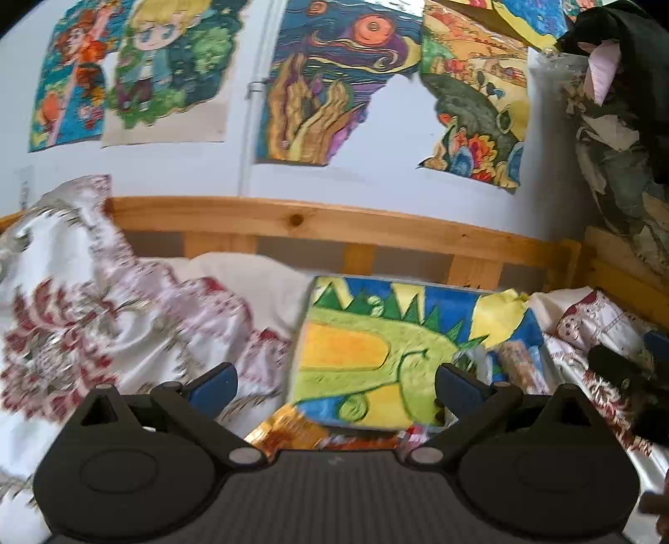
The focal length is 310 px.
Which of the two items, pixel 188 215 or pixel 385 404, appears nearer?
pixel 385 404

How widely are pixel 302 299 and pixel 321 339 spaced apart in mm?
71

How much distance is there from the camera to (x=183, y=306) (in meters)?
0.344

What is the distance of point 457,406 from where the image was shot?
4.48 inches

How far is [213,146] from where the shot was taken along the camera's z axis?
454mm

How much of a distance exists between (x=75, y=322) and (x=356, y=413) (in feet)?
1.069

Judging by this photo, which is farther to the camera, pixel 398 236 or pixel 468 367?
pixel 398 236

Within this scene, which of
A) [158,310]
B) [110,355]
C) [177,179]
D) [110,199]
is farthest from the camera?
[177,179]

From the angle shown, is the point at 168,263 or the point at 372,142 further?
the point at 372,142

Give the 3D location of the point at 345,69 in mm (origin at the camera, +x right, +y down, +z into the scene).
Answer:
(14, -378, 431)

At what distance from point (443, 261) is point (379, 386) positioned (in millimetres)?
271

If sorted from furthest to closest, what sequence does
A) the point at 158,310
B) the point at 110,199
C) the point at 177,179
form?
the point at 177,179 → the point at 110,199 → the point at 158,310

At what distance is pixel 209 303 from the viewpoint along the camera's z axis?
0.376 meters

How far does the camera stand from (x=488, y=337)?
17.05 inches

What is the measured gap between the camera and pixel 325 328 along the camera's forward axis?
43.1 cm

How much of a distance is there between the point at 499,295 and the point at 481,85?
1.324 ft

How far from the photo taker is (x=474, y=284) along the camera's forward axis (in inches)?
21.16

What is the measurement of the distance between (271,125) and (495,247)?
1.468ft

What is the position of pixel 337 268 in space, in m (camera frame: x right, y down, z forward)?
(0.000, -0.037, 0.503)

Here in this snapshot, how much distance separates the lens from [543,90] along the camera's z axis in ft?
1.519

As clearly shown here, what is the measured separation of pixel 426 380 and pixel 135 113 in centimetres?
64.1

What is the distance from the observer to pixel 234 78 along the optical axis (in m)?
0.411

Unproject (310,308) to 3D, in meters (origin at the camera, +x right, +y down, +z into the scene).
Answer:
(-0.039, 0.025, 0.449)
